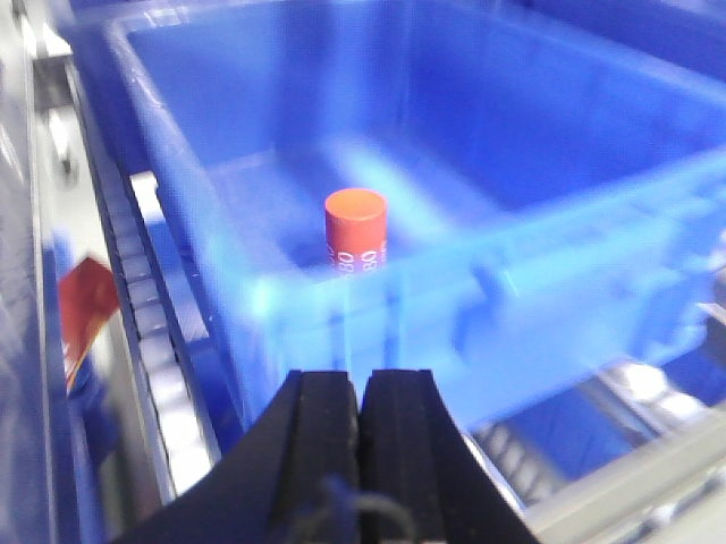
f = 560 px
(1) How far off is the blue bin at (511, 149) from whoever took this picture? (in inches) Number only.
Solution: 20
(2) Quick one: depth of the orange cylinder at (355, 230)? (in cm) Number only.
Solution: 39
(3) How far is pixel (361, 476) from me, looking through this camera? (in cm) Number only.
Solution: 8
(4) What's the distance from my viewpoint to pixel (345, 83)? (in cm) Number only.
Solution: 61
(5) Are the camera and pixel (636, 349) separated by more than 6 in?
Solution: yep
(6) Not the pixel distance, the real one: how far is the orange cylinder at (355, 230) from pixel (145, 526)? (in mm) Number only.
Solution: 332
